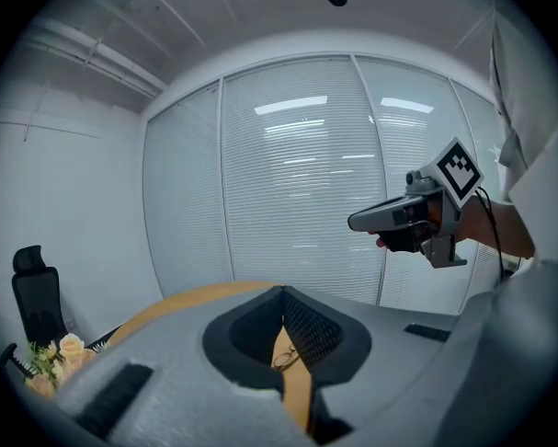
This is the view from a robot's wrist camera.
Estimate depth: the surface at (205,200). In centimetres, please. 97.6
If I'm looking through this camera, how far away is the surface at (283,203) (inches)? 34.4
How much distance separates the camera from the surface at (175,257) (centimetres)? 113.1
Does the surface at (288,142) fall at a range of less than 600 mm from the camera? No
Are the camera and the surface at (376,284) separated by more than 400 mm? Yes
